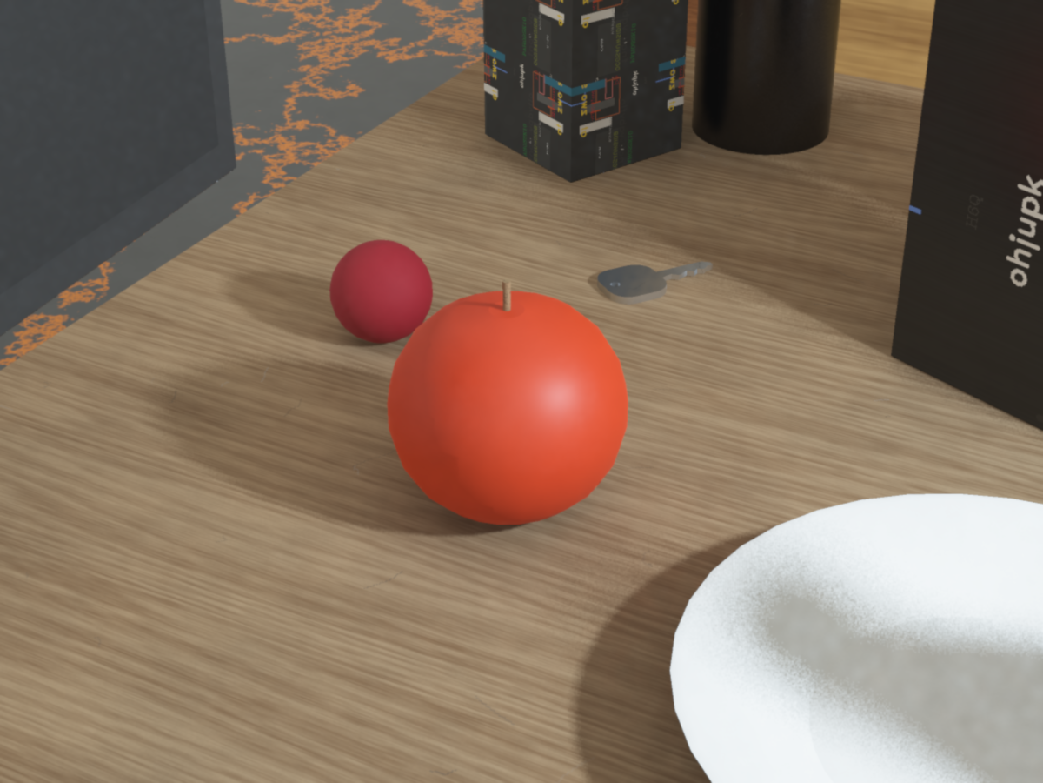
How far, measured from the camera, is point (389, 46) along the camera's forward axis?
3.072 m

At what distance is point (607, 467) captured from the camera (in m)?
0.557

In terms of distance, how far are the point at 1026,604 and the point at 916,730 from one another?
0.222ft

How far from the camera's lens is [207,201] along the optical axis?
2.533 metres

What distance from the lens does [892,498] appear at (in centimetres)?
54.8

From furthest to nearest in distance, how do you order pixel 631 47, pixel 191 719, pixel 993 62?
pixel 631 47, pixel 993 62, pixel 191 719

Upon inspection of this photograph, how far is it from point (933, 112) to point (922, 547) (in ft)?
0.536

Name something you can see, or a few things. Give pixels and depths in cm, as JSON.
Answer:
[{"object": "key", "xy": [643, 281], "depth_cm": 71.2}]

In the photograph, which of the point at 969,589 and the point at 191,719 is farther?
the point at 969,589

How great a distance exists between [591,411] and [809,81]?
333 millimetres

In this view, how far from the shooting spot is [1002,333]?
0.619 metres

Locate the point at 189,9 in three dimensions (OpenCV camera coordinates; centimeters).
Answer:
(-9.4, -10.8, 49.1)

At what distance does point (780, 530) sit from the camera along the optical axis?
534 mm

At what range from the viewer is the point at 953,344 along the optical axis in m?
0.639

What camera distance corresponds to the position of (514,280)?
2.362 feet

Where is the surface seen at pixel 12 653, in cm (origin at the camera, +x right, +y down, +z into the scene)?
(-15.2, 7.9, 51.9)

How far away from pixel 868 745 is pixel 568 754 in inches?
3.26

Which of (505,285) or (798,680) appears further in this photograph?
(505,285)
